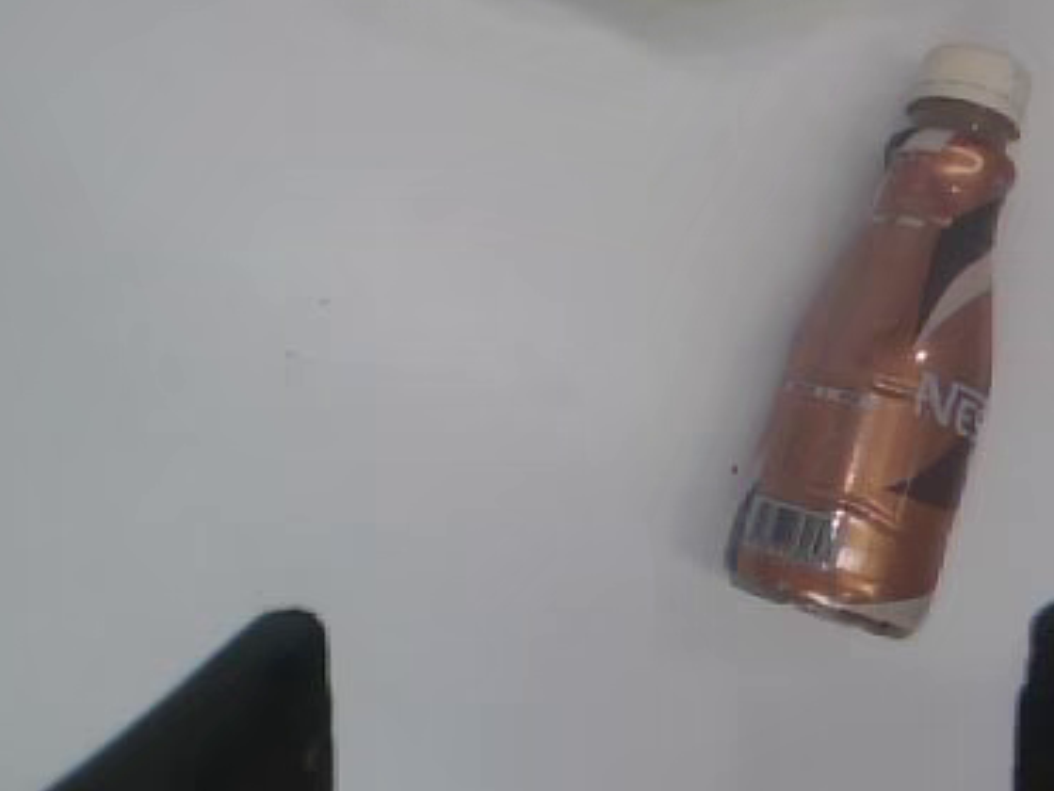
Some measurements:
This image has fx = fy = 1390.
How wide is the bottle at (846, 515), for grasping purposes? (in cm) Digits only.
4.9

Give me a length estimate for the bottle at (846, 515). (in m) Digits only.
0.163

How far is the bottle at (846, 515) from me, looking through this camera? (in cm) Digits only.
36.0

